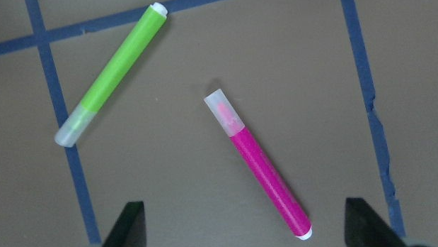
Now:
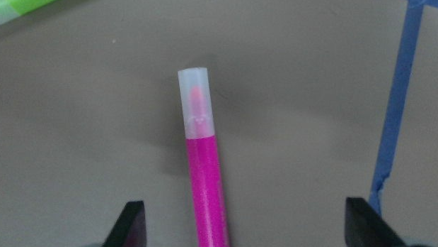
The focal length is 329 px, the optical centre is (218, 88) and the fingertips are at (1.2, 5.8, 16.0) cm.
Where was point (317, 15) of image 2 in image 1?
[274, 17]
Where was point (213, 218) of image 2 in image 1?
[268, 177]
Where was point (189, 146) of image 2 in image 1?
[232, 141]
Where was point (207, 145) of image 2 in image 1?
[243, 134]
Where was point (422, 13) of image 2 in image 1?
out of view
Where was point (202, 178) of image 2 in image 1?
[249, 156]
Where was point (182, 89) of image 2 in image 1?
[212, 108]
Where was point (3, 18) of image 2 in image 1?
[89, 119]
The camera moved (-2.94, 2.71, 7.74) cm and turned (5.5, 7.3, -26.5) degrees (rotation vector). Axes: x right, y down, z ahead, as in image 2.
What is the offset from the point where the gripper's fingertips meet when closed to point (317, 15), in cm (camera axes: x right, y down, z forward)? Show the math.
Same point in image 1: (274, 17)
Lens distortion: small
Corrected for the turn = (274, 17) rotated by (-5.5, -7.3, 26.5) degrees = (250, 71)
Disparity in x = 250 - 317 = -67 px
Pixels from centre = 250 - 218 = 32 px
Depth = (focal length × move right - pixels from centre × move ahead) / disparity = (329 × (-2.94) - 32 × 7.74) / (-67) = (-967.26 - 247.68) / (-67) = -1214.94 / (-67) = 18.1 cm
Right of the camera = (x - centre x) × depth / focal length = (317 - 218) × 18.1 / 329 = 5.4 cm
Down from the camera = (y - centre y) × depth / focal length = (15 - 88) × 18.1 / 329 = -4.0 cm
Offset = (right, down, depth) - fingertips = (5.4, -4.0, 18.1) - (1.2, 5.8, 16.0) = (4.2, -9.8, 2.1) cm
Between the fingers? no
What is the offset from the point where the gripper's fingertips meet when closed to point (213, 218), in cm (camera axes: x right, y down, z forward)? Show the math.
Same point in image 1: (268, 177)
Lens distortion: small
Corrected for the turn = (268, 177) rotated by (-5.5, -7.3, 26.5) degrees = (175, 214)
Disparity in x = 175 - 213 = -38 px
Pixels from centre = 175 - 218 = -43 px
Depth = (focal length × move right - pixels from centre × move ahead) / disparity = (329 × (-2.94) - (-43) × 7.74) / (-38) = (-967.26 - (-332.82)) / (-38) = -634.44 / (-38) = 16.7 cm
Right of the camera = (x - centre x) × depth / focal length = (213 - 218) × 16.7 / 329 = -0.3 cm
Down from the camera = (y - centre y) × depth / focal length = (218 - 88) × 16.7 / 329 = 6.6 cm
Offset = (right, down, depth) - fingertips = (-0.3, 6.6, 16.7) - (1.2, 5.8, 16.0) = (-1.5, 0.8, 0.7) cm
Between the fingers? maybe
